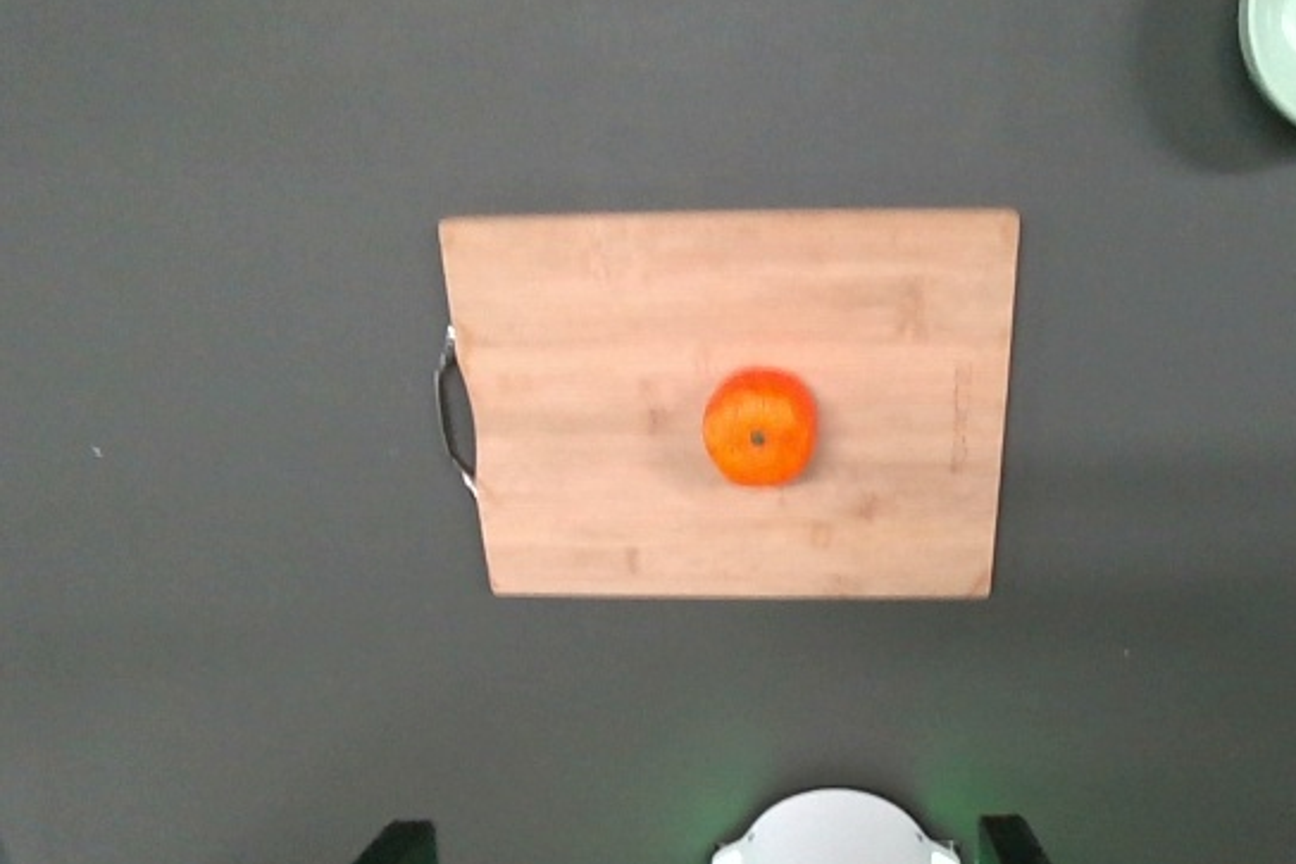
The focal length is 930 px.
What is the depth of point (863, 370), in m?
0.548
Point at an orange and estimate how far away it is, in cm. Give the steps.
Location: (758, 412)
Endpoints: (759, 367), (759, 484)
Size in the image = 484 - 367 = 117 px
Real size ≈ 6.9 cm
Depth = focal length * real size / size in the image = 930 * 6.9 / 117 = 54.8 cm
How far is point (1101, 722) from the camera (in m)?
0.638
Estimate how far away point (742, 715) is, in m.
0.648
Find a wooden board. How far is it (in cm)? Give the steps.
Location: (601, 327)
Endpoints: (472, 403), (1004, 403)
Size in the image = 1004 - 472 = 532 px
Real size ≈ 32.3 cm
Depth = focal length * real size / size in the image = 930 * 32.3 / 532 = 56.5 cm
